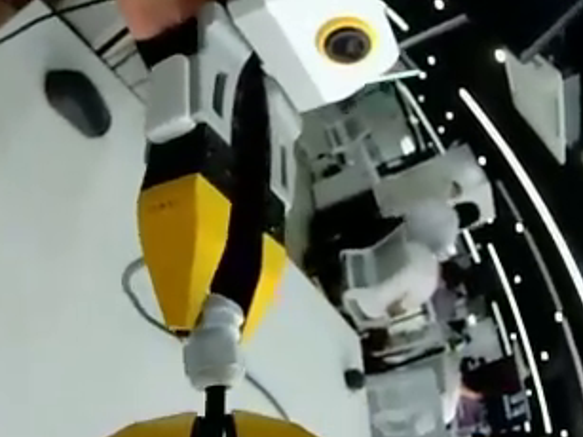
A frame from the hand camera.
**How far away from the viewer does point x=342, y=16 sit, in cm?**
Approximately 15.7 cm.

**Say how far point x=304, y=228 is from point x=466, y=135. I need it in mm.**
That's roughly 2682 mm.

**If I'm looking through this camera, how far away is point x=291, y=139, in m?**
0.207 m.

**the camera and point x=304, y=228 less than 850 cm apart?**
yes

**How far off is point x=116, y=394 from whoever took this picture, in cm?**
The depth is 31.9 cm.

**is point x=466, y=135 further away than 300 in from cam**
no

